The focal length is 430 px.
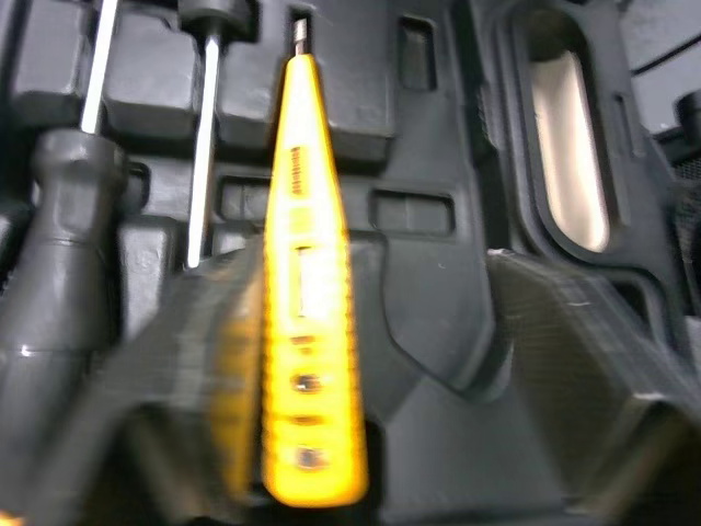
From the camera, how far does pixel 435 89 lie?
5.37 inches

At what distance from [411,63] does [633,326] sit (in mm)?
107

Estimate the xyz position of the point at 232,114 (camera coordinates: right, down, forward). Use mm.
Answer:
(-31, -38, 111)

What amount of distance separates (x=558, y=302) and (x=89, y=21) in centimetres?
12.7

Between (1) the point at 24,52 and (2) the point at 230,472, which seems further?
(1) the point at 24,52

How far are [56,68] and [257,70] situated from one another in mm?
48

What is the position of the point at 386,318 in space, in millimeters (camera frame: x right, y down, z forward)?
(9, 14, 105)

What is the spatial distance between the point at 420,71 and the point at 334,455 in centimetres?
11.6

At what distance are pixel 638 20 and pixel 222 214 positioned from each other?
16.5 centimetres

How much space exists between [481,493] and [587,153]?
10.7 centimetres

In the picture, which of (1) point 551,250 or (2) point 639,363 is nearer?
(2) point 639,363

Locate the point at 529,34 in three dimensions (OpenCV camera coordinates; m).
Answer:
(0.062, -0.078, 0.148)

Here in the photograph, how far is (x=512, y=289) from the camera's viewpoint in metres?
0.093

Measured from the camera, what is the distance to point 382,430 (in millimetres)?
93

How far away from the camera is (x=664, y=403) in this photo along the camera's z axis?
0.184ft

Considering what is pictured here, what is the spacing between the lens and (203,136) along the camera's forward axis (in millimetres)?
108

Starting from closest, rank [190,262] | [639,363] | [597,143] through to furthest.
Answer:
[639,363]
[190,262]
[597,143]

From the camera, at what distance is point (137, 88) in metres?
0.107

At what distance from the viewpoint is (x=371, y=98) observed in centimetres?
12.2

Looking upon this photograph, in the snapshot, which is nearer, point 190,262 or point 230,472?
point 230,472

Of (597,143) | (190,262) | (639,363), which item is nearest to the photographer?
(639,363)

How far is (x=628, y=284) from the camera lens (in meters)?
0.124

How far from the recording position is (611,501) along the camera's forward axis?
6.3cm
